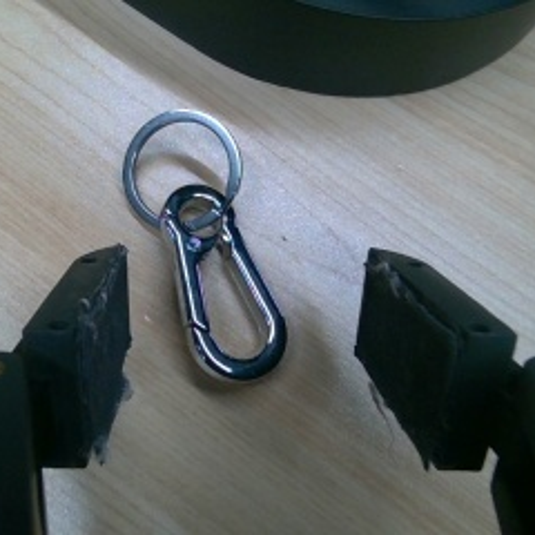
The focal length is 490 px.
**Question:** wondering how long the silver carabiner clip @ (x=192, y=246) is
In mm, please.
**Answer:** approximately 48 millimetres

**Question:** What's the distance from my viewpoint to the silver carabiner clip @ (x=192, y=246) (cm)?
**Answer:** approximately 11.4 centimetres

